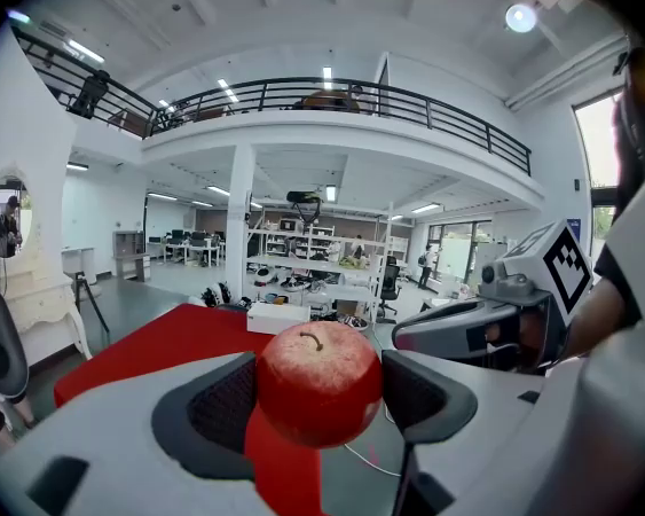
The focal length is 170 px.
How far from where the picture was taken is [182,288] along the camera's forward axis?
3.191 meters

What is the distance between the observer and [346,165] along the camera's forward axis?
9.166 ft

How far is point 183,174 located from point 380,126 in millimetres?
4781

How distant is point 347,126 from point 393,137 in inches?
25.17

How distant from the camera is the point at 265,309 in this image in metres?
0.686

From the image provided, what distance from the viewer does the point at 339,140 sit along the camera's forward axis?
2.070m

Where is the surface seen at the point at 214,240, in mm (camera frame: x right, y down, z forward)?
(-4104, -718, 5976)

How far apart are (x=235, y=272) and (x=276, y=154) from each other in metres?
2.276

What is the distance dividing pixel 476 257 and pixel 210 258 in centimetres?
822.2

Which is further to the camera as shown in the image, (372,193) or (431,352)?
(372,193)

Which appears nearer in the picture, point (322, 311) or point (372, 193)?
point (322, 311)

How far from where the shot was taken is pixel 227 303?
2193 millimetres

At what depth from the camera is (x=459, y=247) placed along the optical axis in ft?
15.889

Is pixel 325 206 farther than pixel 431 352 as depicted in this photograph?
Yes

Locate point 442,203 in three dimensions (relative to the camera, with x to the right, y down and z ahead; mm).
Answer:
(3584, -1663, 4502)

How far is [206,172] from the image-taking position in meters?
3.805

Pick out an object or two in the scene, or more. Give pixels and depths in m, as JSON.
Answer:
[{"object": "red apple", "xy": [321, 382], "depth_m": 0.088}]

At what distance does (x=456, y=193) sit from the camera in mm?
3469
